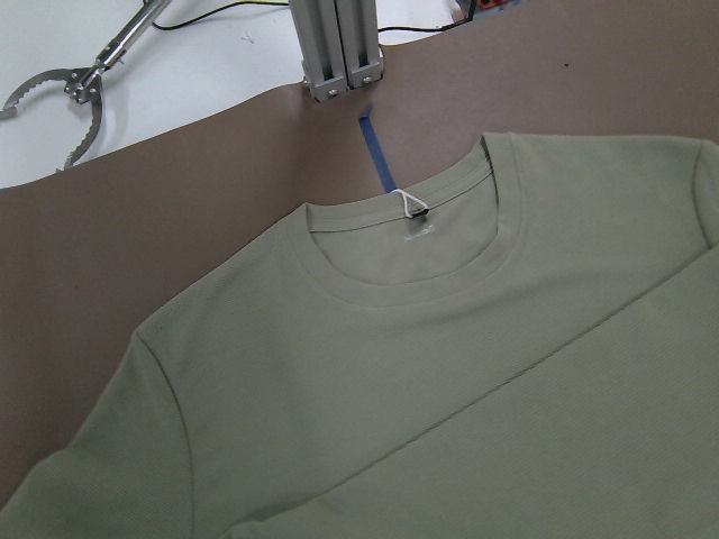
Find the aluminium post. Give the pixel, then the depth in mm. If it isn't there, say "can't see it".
<338, 45>, 413 millimeters

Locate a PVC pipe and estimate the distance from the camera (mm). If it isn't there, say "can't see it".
can't see it

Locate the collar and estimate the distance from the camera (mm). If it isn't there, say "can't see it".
<403, 264>, 416 millimeters

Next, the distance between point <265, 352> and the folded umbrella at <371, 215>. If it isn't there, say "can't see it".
can't see it

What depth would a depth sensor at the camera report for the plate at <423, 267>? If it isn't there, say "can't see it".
can't see it

